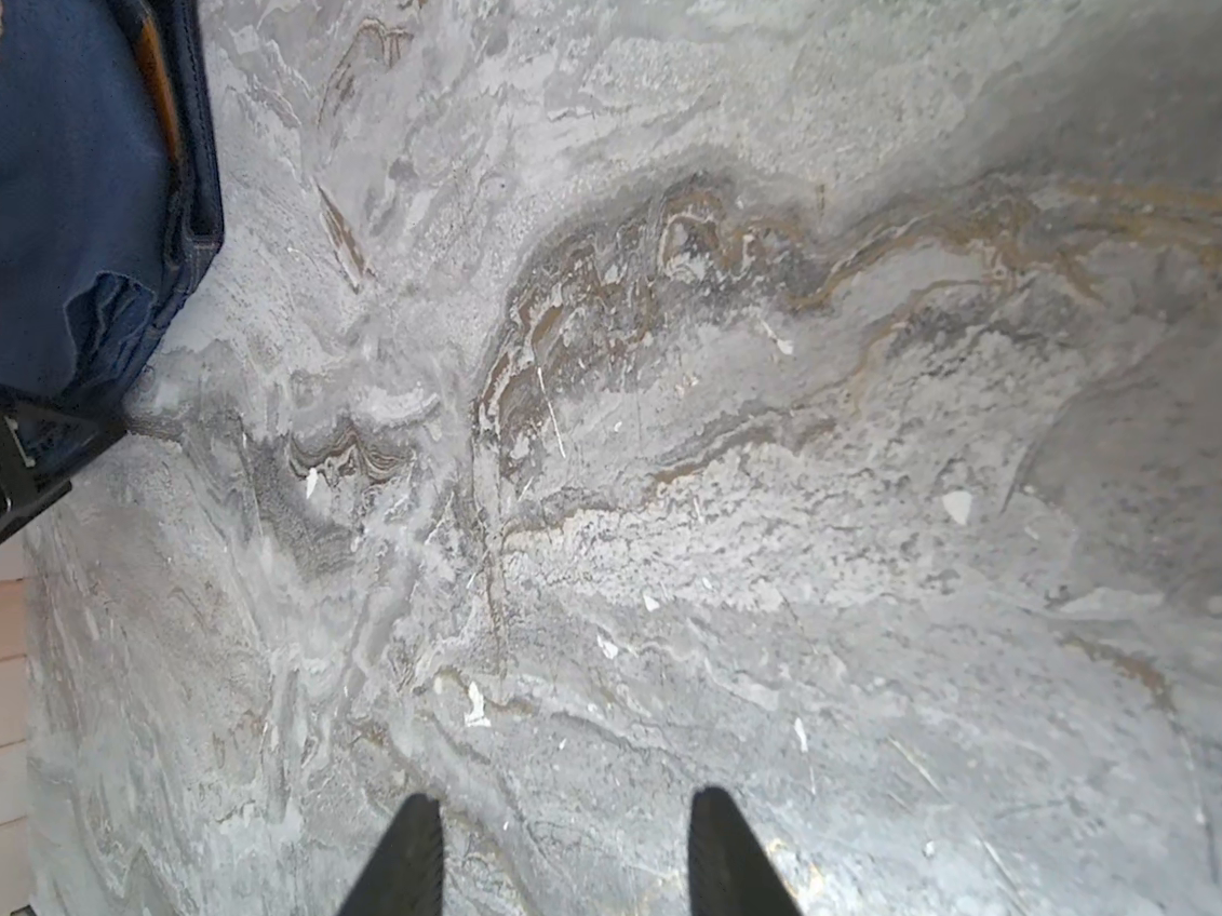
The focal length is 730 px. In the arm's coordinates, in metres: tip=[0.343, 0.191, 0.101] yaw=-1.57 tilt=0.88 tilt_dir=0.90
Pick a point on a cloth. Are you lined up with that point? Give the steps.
Cloth: at (70, 166)
Going straight down, the gripper lands at: (822, 673)
Error right in the picture ≈ -0.392 m
Error up in the picture ≈ 0.189 m
Picture right, in the arm's axes = (cos(yaw), sin(yaw)) = (cos(-1.57), sin(-1.57)) = (0.001, -1.000)
Picture up, in the arm's axes = (-sin(yaw), cos(yaw)) = (1.000, 0.001)
Move = error right · picture right + error up · picture up = -0.392 · (0.001, -1.000) + 0.189 · (1.000, 0.001) = (0.189, 0.392) m
New position = tip + move = (0.343, 0.191) + (0.189, 0.392) = (0.532, 0.583) m
Length of the move = √(0.189² + 0.392²) = 0.435 m
Lined up (within 0.02 m)? 0.435 ≥ 0.02, so no
